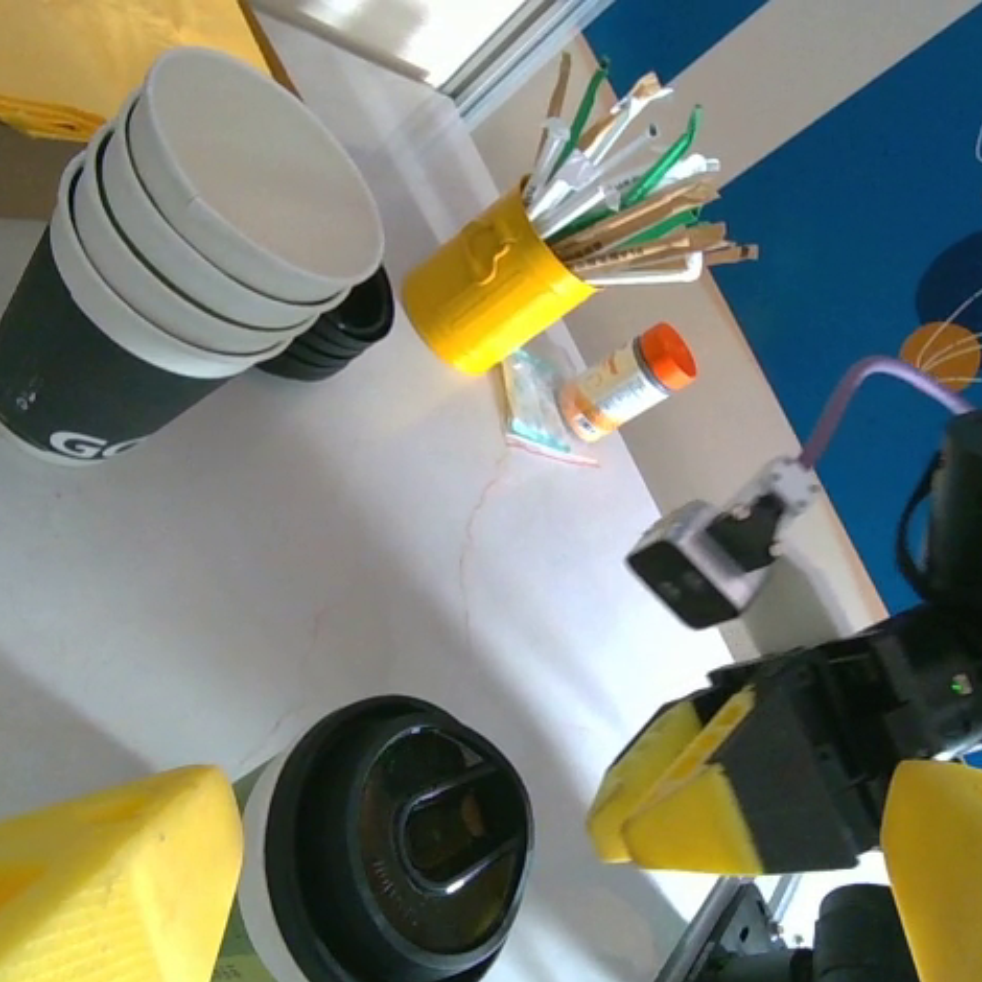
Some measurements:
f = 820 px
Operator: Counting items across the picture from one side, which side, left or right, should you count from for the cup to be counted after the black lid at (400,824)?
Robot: right
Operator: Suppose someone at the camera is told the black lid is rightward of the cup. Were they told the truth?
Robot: yes
